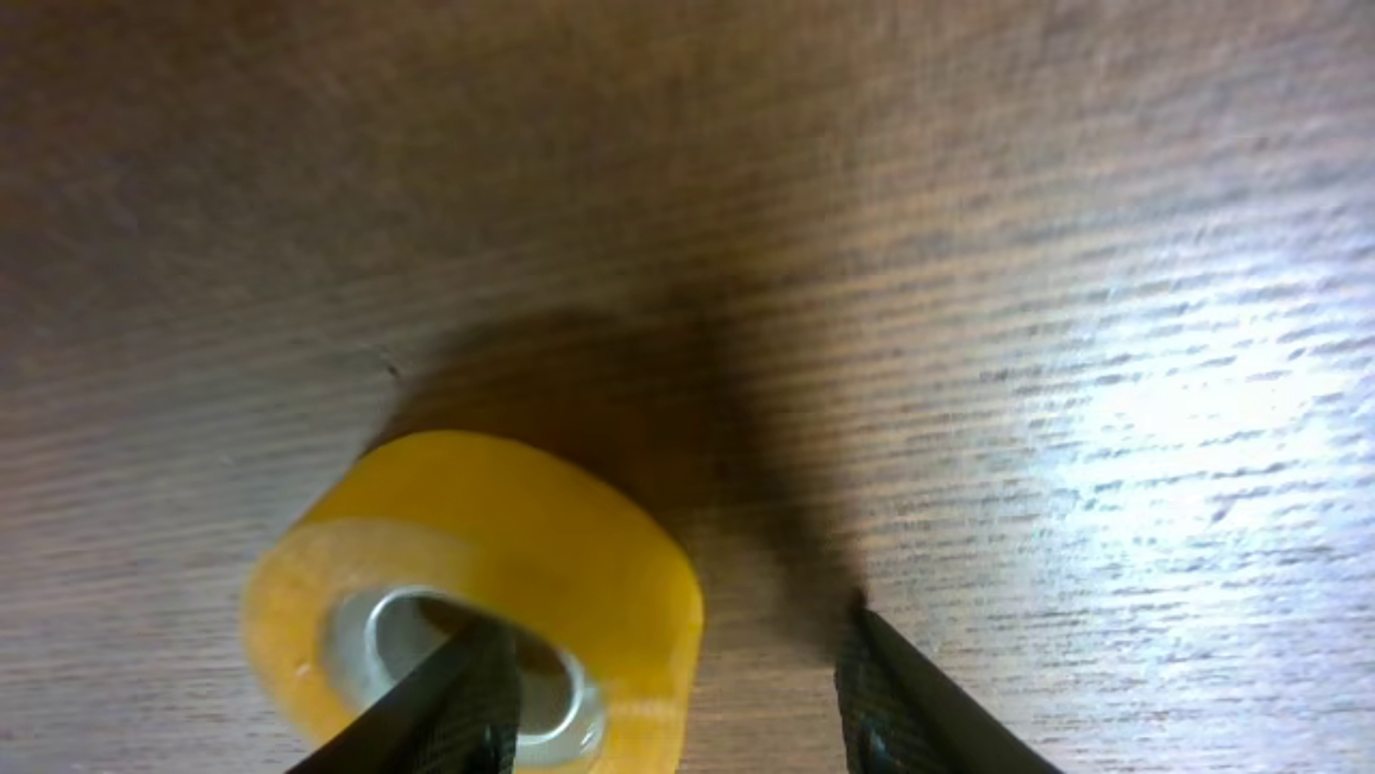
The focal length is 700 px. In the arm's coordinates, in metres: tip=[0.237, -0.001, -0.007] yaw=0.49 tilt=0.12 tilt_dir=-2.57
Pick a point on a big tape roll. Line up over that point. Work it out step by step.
Big tape roll: pixel (460, 525)
Going straight down, the gripper lands at: (679, 640)
Error right in the image ≈ -0.024 m
Error up in the image ≈ 0.024 m
Image right, in the arm's axes = (cos(yaw), sin(yaw)) = (cos(0.49), sin(0.49)) = (0.882, 0.471)
Image up, in the arm's axes = (-sin(yaw), cos(yaw)) = (-0.471, 0.882)
Move = error right * image right + error up * image up = -0.024 * (0.882, 0.471) + 0.024 * (-0.471, 0.882) = (-0.032, 0.010) m
New position = tip + move = (0.237, -0.001) + (-0.032, 0.010) = (0.205, 0.009) m
Distance to move = sqrt((-0.032)^2 + 0.010^2) = 0.034 m
Lined up already (within 0.02 m)? 0.034 >= 0.02, so no
